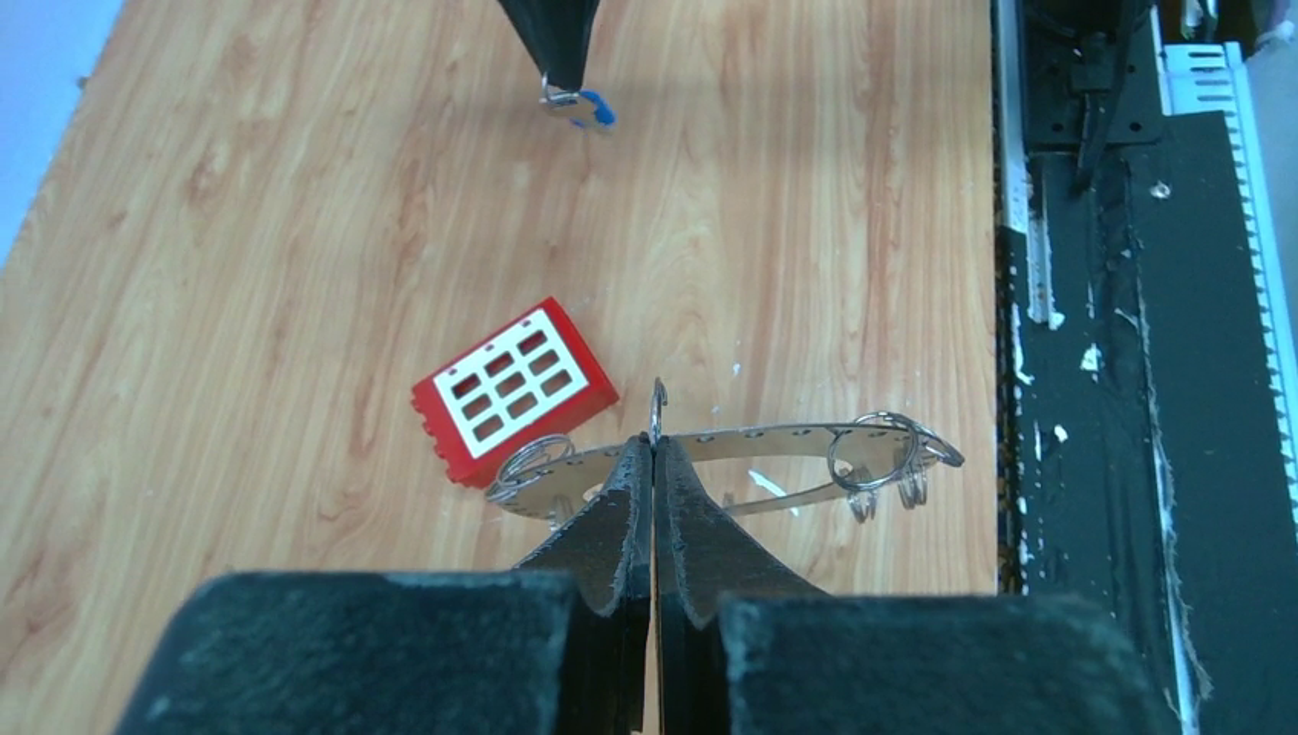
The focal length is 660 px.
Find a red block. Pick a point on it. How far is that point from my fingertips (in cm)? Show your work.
Where the fingertips would meet: pixel (654, 451), depth ≈ 14.9 cm
Red block: pixel (525, 386), depth ≈ 35.7 cm
Ahead = object depth − fingertip depth = 35.7 − 14.9 = 20.8 cm
Right of the fingertips ≈ -7.1 cm
Down from the fingertips ≈ -1.1 cm
Distance = √(ahead² + right² + down²) = √(20.8² + (-7.1)² + (-1.1)²) = 22.0 cm
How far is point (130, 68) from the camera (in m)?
0.546
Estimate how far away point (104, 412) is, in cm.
44.3
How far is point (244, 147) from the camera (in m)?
0.496
